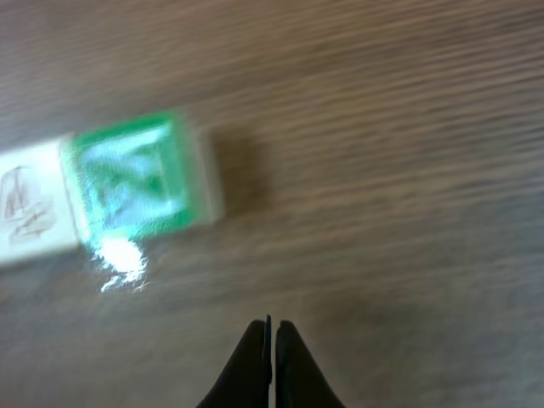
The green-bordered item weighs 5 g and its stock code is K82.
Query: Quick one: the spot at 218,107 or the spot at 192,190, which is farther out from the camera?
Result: the spot at 218,107
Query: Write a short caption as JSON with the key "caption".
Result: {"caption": "A gripper above a wood-grain surface with green and white blocks"}
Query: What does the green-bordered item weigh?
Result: 5 g
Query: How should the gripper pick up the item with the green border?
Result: Grip it by opposite sides
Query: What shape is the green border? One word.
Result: Square
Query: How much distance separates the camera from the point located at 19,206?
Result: 3.8 in
